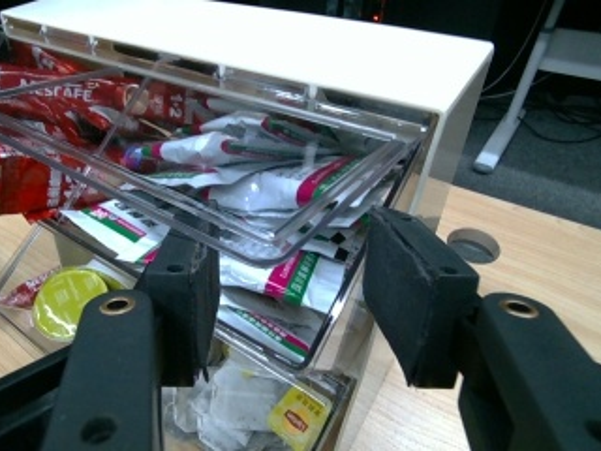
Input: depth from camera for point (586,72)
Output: approximately 1.552 m
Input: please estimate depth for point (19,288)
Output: approximately 0.296 m
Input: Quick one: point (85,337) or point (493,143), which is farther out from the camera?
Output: point (493,143)
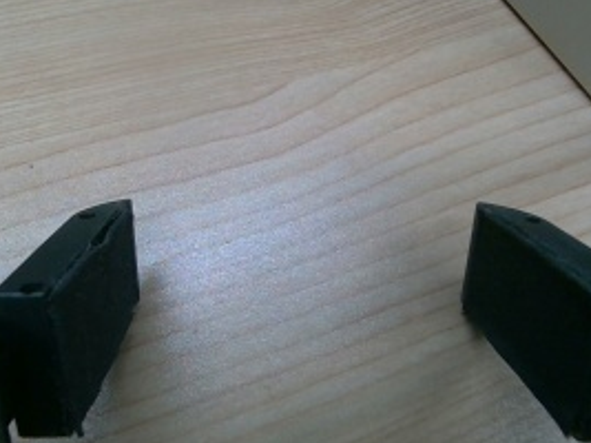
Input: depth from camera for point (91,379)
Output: approximately 0.070 m
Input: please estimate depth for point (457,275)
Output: approximately 0.112 m
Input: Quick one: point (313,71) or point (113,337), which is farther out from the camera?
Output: point (313,71)
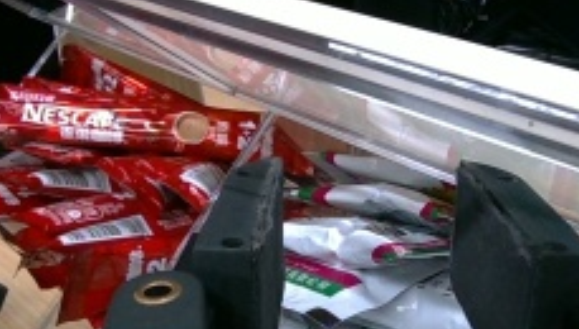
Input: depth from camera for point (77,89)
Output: approximately 0.248 m
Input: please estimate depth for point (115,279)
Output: approximately 0.173 m
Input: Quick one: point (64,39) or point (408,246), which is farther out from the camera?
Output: point (64,39)
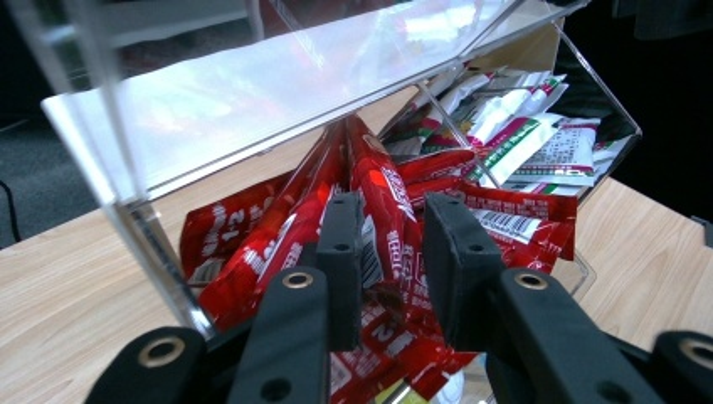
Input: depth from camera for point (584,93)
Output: approximately 0.237 m
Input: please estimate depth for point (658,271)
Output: approximately 0.404 m
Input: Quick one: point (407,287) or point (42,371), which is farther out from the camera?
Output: point (42,371)
